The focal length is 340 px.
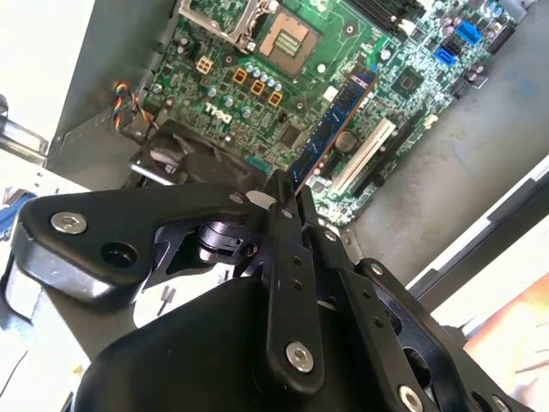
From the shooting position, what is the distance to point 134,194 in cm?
8.9

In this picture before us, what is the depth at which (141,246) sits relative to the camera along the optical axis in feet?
0.25

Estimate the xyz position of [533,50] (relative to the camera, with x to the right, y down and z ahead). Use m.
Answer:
(0.204, -0.122, 0.264)

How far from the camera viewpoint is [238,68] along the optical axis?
296mm

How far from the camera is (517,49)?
277 millimetres

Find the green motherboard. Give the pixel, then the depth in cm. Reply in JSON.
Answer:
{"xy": [257, 86], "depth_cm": 30.1}

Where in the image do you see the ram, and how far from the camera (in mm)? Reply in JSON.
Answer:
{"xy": [330, 129], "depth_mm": 146}

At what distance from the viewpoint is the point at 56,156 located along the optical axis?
194 mm

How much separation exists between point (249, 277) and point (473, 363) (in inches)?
2.54

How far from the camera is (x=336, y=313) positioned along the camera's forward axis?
8.8 centimetres

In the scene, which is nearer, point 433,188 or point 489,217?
point 489,217

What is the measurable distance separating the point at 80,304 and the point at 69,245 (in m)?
0.01

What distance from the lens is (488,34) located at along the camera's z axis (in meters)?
0.28

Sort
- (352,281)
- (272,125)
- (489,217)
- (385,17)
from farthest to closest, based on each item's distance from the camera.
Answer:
(272,125) > (385,17) > (489,217) > (352,281)

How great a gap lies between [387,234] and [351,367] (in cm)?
26.3

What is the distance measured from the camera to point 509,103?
260 mm

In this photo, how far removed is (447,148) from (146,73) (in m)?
0.28

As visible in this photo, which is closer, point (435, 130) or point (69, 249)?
point (69, 249)

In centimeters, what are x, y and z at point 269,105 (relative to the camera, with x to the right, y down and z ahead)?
(-0.4, -9.3, 31.6)
